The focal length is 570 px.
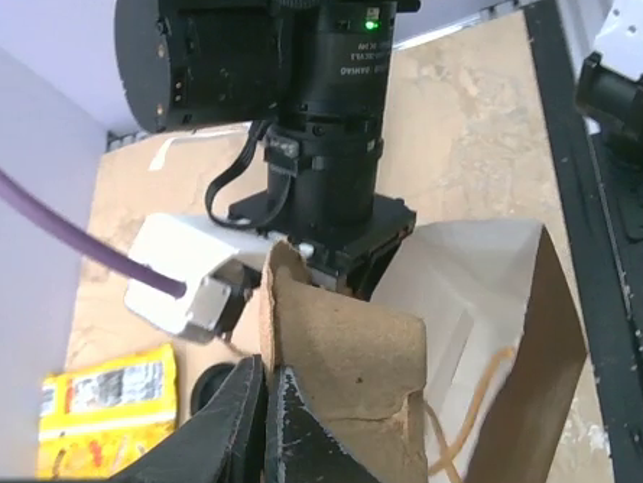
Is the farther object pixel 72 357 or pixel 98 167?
pixel 98 167

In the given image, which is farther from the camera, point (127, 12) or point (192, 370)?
point (192, 370)

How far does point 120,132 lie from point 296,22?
0.86m

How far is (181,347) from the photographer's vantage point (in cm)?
73.6

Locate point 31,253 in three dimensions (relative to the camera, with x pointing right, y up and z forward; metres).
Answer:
(-0.430, -0.018, 0.813)

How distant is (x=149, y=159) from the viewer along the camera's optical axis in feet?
3.03

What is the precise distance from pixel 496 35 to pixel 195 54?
611 mm

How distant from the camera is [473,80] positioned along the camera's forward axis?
2.338 ft

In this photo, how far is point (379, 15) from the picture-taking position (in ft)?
0.80

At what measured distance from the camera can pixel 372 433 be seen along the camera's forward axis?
15.9cm

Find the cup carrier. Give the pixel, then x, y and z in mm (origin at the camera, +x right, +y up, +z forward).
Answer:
[354,376], at (9, -38, 155)

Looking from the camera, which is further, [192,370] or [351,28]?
[192,370]

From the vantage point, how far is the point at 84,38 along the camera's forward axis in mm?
830

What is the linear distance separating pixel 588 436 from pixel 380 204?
34.2 cm

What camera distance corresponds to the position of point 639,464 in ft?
1.57

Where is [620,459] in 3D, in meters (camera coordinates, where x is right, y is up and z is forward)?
(0.260, -0.189, 0.485)

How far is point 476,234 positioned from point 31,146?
0.76 meters

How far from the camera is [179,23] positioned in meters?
0.20
